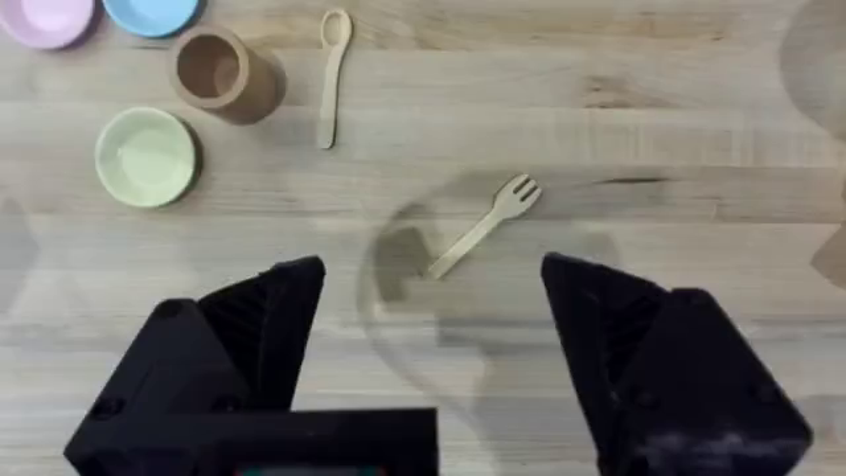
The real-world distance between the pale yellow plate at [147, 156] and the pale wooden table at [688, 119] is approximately 44 centimeters.
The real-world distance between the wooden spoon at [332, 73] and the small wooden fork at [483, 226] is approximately 17 centimeters.
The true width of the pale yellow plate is 8 centimeters.
